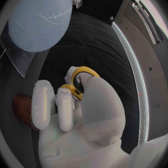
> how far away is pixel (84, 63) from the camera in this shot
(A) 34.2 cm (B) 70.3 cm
B
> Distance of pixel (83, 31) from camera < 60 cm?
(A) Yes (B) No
B
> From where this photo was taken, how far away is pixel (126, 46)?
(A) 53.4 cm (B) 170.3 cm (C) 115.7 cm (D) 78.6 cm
C
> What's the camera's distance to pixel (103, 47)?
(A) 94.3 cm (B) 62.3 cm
A
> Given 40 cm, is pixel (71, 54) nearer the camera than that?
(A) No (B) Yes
A
